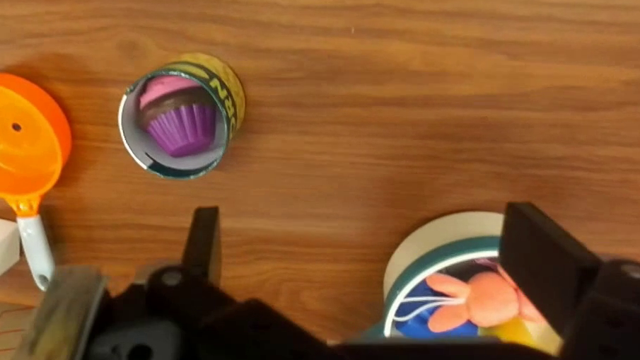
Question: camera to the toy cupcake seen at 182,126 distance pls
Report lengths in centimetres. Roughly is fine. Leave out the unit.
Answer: 29

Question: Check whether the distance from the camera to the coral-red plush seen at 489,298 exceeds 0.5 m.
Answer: nope

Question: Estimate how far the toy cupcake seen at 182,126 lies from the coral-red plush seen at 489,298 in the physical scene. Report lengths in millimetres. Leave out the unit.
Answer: 207

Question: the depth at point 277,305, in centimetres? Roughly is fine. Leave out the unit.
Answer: 40

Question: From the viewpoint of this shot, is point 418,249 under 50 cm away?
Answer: yep

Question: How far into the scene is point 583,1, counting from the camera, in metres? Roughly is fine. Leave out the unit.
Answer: 0.30

